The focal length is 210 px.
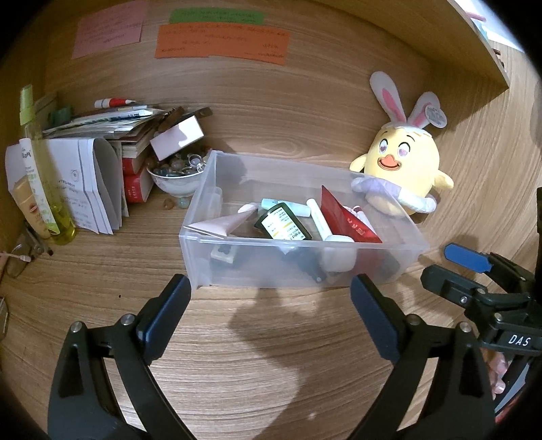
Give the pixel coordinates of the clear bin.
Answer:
[298, 267]

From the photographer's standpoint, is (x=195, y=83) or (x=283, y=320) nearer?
(x=283, y=320)

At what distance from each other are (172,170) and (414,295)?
1.225 ft

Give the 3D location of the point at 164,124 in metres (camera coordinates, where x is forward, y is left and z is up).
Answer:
(0.220, 0.135, 0.121)

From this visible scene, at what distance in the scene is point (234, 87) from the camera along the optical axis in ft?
0.926

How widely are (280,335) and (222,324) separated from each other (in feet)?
0.182

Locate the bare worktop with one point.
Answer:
[257,355]

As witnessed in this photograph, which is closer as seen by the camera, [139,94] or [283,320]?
[283,320]

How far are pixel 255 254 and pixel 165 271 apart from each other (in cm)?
11.3

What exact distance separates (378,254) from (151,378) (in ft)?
0.657

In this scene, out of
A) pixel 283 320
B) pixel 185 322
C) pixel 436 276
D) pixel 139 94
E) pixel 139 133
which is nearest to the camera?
pixel 436 276

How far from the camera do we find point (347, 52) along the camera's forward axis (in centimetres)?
26.2

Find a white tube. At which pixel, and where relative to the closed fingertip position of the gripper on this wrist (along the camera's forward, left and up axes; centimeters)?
(320, 220), offset (15.7, -7.1, 3.2)

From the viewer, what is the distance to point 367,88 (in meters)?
0.312

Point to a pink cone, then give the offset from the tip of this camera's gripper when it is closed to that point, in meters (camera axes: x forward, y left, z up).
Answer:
[224, 225], offset (0.027, 0.035, 0.030)

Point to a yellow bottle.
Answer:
[36, 176]

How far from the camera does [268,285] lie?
0.673 ft

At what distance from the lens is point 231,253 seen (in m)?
0.161

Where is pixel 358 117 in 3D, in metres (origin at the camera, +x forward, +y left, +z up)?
(0.351, -0.176, 0.202)

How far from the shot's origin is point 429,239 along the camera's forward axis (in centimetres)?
32.7

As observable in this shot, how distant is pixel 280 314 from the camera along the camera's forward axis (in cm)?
18.8

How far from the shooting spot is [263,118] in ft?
1.074

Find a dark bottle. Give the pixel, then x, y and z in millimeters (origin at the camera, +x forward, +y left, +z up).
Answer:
[283, 227], at (214, -13, -9)
